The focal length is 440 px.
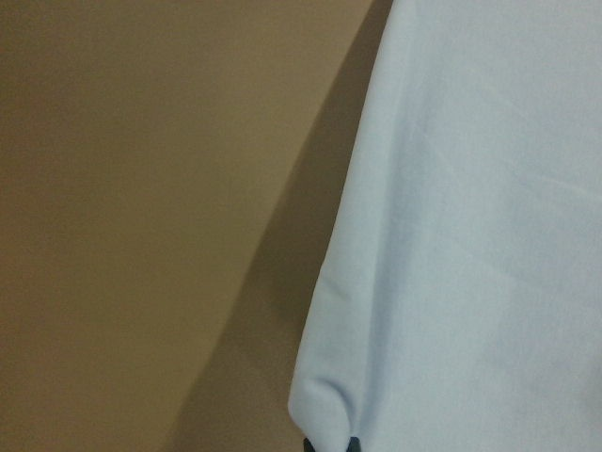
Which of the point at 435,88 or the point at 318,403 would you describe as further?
the point at 435,88

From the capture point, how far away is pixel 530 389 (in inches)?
8.83

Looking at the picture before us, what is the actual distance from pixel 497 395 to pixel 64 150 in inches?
9.71

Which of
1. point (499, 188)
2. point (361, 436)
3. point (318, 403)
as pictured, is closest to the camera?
point (318, 403)

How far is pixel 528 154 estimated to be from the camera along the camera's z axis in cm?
22.5

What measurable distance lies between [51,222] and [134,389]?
88 millimetres

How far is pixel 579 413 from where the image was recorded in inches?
8.85

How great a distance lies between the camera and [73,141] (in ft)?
0.695

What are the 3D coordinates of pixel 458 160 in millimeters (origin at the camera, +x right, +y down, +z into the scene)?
(80, -34, 222)

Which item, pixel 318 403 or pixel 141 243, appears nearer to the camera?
pixel 318 403

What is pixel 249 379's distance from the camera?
20.9 cm

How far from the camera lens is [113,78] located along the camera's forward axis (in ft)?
0.706

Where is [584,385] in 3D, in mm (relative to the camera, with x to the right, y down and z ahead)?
(148, 82, 227)

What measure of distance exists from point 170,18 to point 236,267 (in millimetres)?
129

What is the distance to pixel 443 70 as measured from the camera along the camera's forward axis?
0.225m

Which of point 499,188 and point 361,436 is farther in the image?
point 499,188

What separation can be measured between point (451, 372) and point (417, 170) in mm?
102

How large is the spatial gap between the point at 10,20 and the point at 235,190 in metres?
0.139

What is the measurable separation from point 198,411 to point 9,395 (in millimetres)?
87

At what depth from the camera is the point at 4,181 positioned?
0.208 m

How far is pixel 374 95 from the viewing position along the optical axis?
219 millimetres

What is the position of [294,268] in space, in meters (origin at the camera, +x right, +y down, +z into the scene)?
(-0.003, 0.020, 0.214)

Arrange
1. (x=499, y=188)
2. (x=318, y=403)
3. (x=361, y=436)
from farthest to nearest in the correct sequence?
(x=499, y=188) > (x=361, y=436) > (x=318, y=403)
